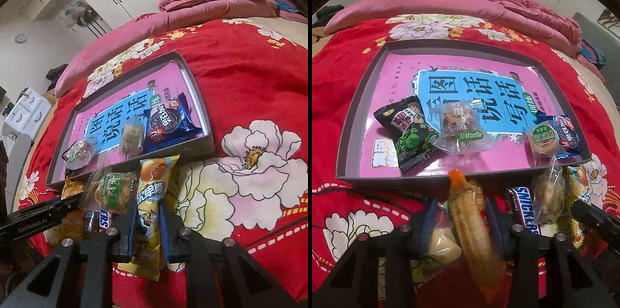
Check if the blue Oreo pack located at x=169, y=123 is closer to camera than the yellow bread packet located at x=153, y=203. Return a boolean.
Answer: False
I need to know if pixel x=108, y=54 is closer than 10 in to the camera. Return a boolean.
Answer: False
What distance separates the yellow bread packet located at x=153, y=203 from the blue Oreo pack located at x=169, y=123? Answer in a sentence.
Answer: A straight line from the yellow bread packet located at x=153, y=203 to the blue Oreo pack located at x=169, y=123 would be 3.3 in long.
What's the distance to pixel x=211, y=249 from the camera position? Tell me briefly.
Answer: The depth at pixel x=211, y=249 is 2.5 in.
What's the front-to-back distance from pixel x=206, y=166 to pixel x=107, y=156, relative to the camera? Use a full sentence.
Answer: The depth of pixel x=107, y=156 minus the depth of pixel x=206, y=166 comes out to 3.1 in.
Seen from the camera, which is farther off, pixel x=220, y=258 or pixel x=105, y=112? Answer in a sentence.
Answer: Out of pixel x=220, y=258 and pixel x=105, y=112, the one further from the camera is pixel x=105, y=112.
Tell me how far into the scene pixel x=250, y=97 sits, measured from the camera. Tell me briefly.
Answer: The range from the camera to pixel x=250, y=97 is 5.7 in.
